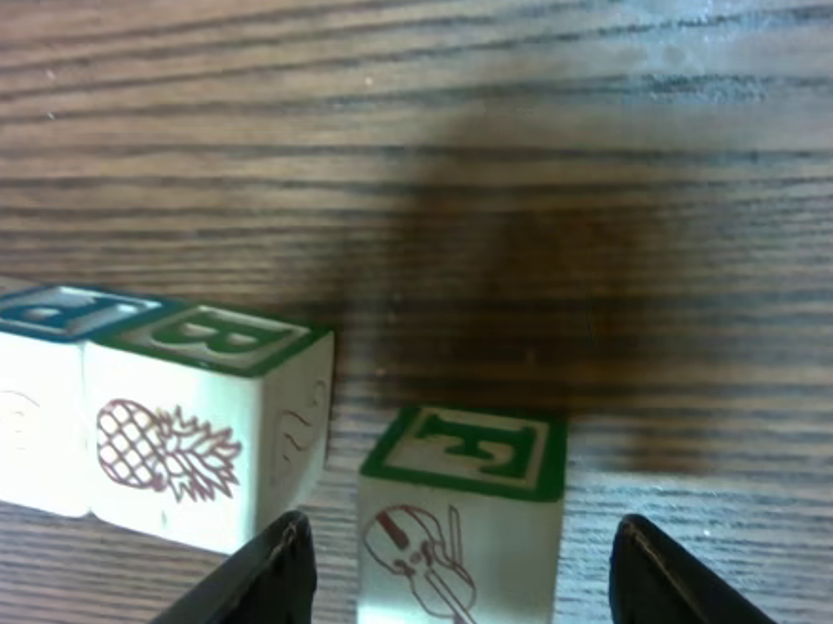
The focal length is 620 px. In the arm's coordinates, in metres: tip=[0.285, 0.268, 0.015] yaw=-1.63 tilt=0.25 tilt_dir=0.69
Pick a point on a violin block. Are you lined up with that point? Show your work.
Violin block: at (462, 473)
Where the gripper would land: (458, 547)
Gap right in the picture ~ 0.001 m
Gap up in the picture ~ 0.014 m
Picture right, in the arm's axes = (cos(yaw), sin(yaw)) = (cos(-1.63), sin(-1.63)) = (-0.059, -0.998)
Picture up, in the arm's axes = (-sin(yaw), cos(yaw)) = (0.998, -0.059)
Move = gap right * picture right + gap up * picture up = 0.001 * (-0.059, -0.998) + 0.014 * (0.998, -0.059) = (0.014, -0.002) m
Goal = tip + move = (0.285, 0.268) + (0.014, -0.002) = (0.299, 0.266) m
Distance to move = sqrt(0.014**2 + (-0.002)**2) = 0.014 m
Lined up (within 0.02 m)? 0.014 < 0.02, so yes
